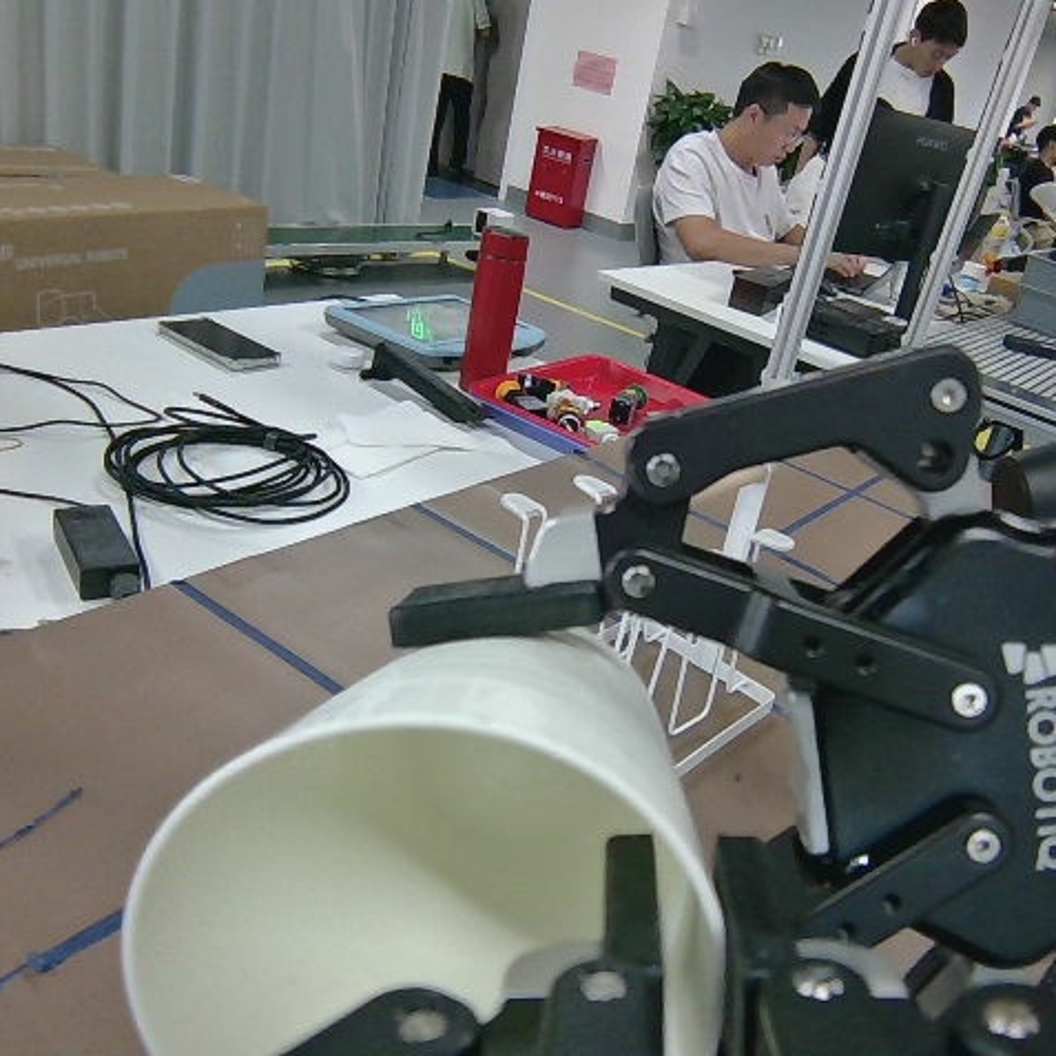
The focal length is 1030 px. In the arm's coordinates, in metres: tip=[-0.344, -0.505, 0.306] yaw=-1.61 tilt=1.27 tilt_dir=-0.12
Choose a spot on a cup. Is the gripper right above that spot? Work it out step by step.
Cup: at (410, 840)
Going straight down, the gripper lands at: (700, 897)
Gap right in the picture ≈ -0.049 m
Gap up in the picture ≈ 0.040 m
Picture right, in the arm's axes = (cos(yaw), sin(yaw)) = (cos(-1.61), sin(-1.61)) = (-0.039, -0.999)
Picture up, in the arm's axes = (-sin(yaw), cos(yaw)) = (0.999, -0.039)
Move = gap right × picture right + gap up × picture up = -0.049 × (-0.039, -0.999) + 0.040 × (0.999, -0.039) = (0.042, 0.047) m
Target = tip + move = (-0.344, -0.505) + (0.042, 0.047) = (-0.302, -0.458) m
Distance to move = √(0.042² + 0.047²) = 0.063 m
Lined up (within 0.02 m)? 0.063 ≥ 0.02, so no
